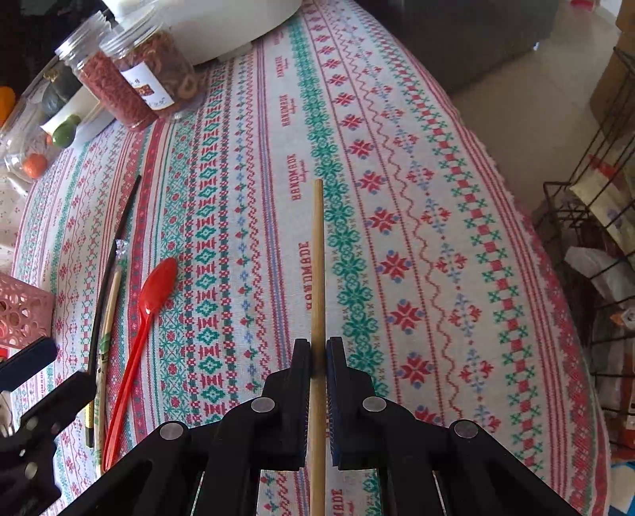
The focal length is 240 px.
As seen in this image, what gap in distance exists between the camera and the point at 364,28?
0.780 feet

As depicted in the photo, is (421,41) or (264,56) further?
(421,41)

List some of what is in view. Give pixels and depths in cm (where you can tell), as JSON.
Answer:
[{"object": "single wooden chopstick", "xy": [317, 258]}, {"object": "red spoon", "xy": [158, 285], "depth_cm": 17.9}]

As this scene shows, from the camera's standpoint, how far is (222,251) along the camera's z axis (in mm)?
185

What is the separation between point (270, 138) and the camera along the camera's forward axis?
20.8cm

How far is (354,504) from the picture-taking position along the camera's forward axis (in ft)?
0.39

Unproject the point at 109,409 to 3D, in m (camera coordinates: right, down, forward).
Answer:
(-0.165, 0.112, 0.165)

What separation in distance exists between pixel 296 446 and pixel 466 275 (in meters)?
0.12

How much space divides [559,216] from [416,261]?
0.23 m

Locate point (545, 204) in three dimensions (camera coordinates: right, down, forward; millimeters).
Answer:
(260, -72, 255)

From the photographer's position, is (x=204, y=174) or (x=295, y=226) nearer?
(x=295, y=226)

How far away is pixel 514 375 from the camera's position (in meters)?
0.12

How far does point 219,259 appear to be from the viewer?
0.18 meters

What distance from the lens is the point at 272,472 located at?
0.438ft

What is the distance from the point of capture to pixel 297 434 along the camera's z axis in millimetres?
71

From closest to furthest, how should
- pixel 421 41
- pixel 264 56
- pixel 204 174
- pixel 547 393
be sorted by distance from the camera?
pixel 547 393
pixel 204 174
pixel 264 56
pixel 421 41

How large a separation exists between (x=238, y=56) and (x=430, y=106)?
0.23 m

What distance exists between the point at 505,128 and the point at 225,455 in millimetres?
761
